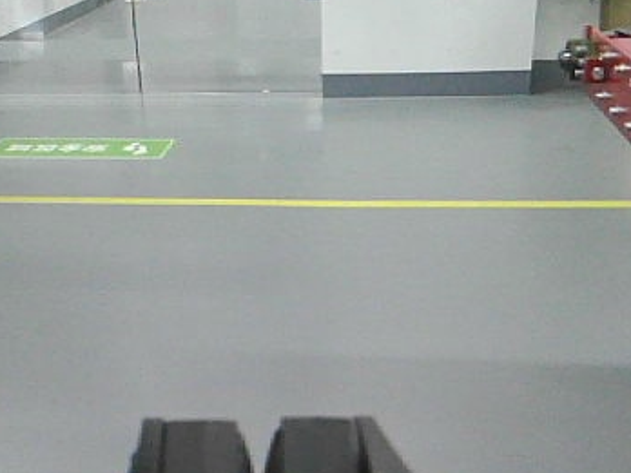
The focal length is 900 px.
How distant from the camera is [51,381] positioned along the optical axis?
189.3 centimetres

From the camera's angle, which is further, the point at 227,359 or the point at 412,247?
the point at 412,247

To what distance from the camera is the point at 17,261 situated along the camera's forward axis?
2484 mm

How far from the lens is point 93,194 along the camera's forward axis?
3.007 m

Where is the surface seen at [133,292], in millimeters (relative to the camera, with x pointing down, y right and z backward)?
(146, -469, -2290)

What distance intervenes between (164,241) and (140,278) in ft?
0.841

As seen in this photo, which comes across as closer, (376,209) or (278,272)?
(278,272)

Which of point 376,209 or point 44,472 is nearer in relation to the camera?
point 44,472

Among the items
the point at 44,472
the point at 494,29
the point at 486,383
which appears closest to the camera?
the point at 44,472

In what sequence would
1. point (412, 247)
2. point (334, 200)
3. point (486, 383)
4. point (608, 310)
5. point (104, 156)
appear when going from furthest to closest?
point (104, 156) > point (334, 200) > point (412, 247) > point (608, 310) > point (486, 383)

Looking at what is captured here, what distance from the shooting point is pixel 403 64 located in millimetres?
4134

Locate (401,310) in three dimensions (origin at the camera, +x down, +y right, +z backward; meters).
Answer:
(0.180, 0.206, -2.181)

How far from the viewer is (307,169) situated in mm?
3208

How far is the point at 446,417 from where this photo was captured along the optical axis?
1762 mm

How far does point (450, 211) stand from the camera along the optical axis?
2805 millimetres

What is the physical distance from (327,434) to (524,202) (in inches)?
111.08

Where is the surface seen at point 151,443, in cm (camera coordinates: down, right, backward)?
(2.7, -2.2, -11.8)

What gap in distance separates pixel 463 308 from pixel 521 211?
0.710 meters

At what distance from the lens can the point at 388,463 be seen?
116 millimetres

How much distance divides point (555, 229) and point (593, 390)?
872mm

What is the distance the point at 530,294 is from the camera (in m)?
2.257

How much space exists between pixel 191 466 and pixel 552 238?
258.0 centimetres

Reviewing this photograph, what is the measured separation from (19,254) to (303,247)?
81.9 cm
